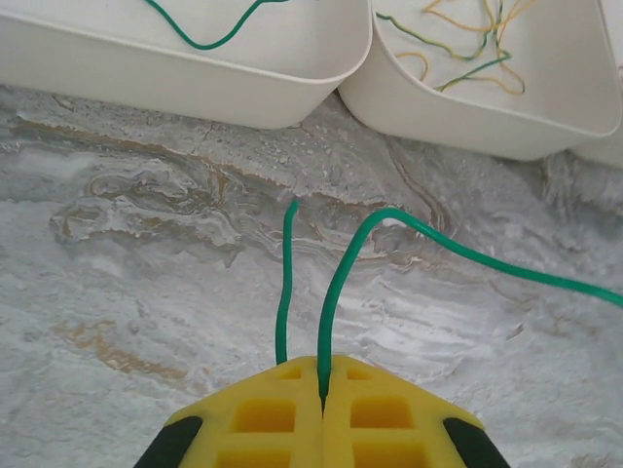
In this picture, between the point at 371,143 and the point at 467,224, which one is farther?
the point at 467,224

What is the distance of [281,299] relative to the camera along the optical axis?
24.5cm

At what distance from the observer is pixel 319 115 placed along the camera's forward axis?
295 millimetres

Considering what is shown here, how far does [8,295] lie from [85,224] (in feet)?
0.165

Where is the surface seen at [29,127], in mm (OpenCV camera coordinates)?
(-162, -61, 214)

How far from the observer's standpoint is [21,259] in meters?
0.198

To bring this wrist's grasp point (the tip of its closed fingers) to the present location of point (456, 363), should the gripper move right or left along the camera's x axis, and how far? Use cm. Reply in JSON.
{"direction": "right", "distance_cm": 10.6}

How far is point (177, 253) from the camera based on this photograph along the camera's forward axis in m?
0.230

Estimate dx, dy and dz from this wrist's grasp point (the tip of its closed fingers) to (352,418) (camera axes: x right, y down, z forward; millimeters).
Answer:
(5, -2, -24)

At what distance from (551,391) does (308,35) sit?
1.173ft

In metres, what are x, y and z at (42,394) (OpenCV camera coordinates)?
(-0.137, 0.080, 0.189)

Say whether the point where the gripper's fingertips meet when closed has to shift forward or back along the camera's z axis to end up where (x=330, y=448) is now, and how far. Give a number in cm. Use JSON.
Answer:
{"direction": "back", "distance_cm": 3.7}

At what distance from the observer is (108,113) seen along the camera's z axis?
0.764 ft

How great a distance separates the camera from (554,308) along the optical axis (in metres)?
0.349

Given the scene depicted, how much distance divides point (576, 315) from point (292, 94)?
33.6 cm

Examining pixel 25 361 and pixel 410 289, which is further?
pixel 410 289

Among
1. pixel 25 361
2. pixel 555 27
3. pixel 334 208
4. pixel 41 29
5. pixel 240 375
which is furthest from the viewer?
pixel 555 27

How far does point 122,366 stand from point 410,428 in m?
0.191

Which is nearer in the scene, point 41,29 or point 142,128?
point 41,29

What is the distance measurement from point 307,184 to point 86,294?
154 millimetres

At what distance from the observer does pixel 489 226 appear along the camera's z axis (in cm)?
34.0

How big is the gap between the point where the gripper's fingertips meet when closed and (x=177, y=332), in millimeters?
153

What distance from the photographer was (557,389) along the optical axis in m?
0.327

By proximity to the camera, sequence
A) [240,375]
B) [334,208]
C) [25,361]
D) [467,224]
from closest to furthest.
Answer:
[25,361], [240,375], [334,208], [467,224]

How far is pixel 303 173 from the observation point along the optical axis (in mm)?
277

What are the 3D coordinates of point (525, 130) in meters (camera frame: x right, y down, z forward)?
(0.160, -0.080, 0.291)

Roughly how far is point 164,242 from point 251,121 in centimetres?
9.4
